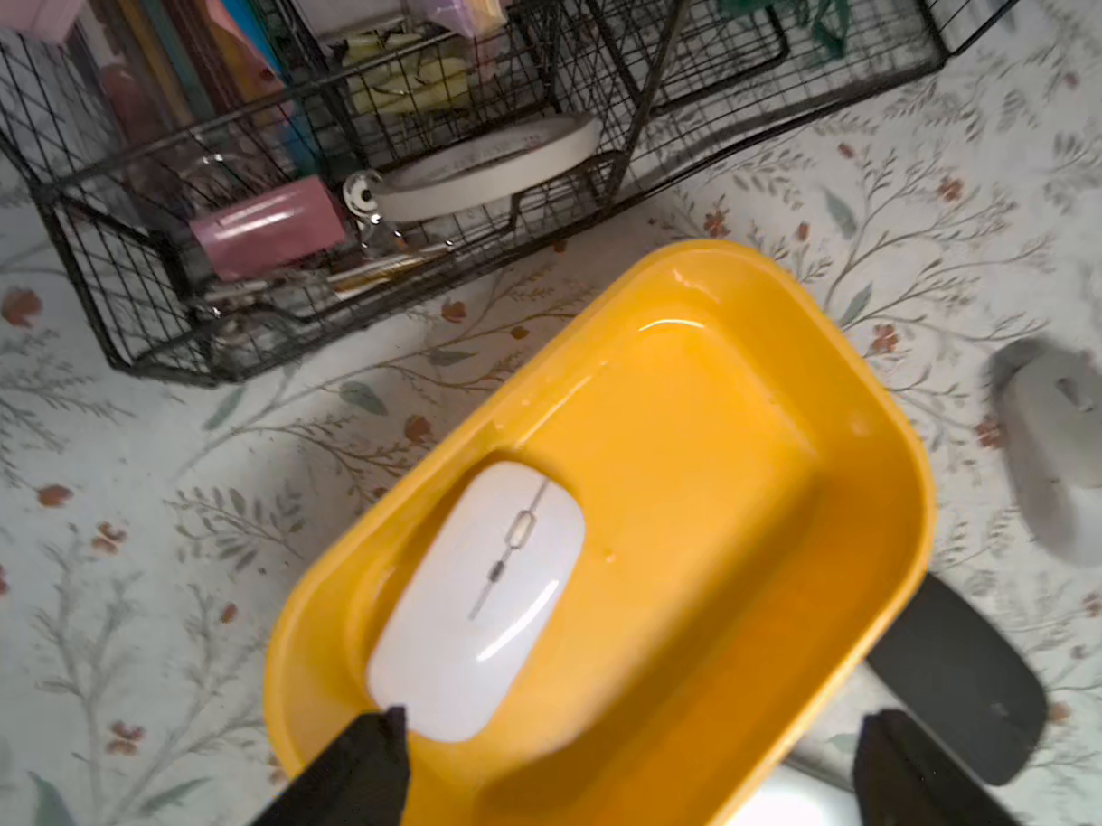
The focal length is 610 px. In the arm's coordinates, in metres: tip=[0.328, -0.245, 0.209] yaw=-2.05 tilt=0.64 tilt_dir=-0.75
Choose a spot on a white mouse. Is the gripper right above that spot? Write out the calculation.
White mouse: pixel (477, 597)
Spot straight below the gripper: (544, 587)
Error right in the picture: about -0.027 m
Error up in the picture: about -0.003 m
Picture right, in the arm's axes = (cos(yaw), sin(yaw)) = (cos(-2.05), sin(-2.05)) = (-0.461, -0.887)
Picture up, in the arm's axes = (-sin(yaw), cos(yaw)) = (0.887, -0.461)
Move = error right * picture right + error up * picture up = -0.027 * (-0.461, -0.887) + (-0.003) * (0.887, -0.461) = (0.010, 0.025) m
Target = tip + move = (0.328, -0.245) + (0.010, 0.025) = (0.338, -0.220) m
Distance to move = sqrt(0.010^2 + 0.025^2) = 0.027 m
Lined up (within 0.02 m)? 0.027 >= 0.02, so no
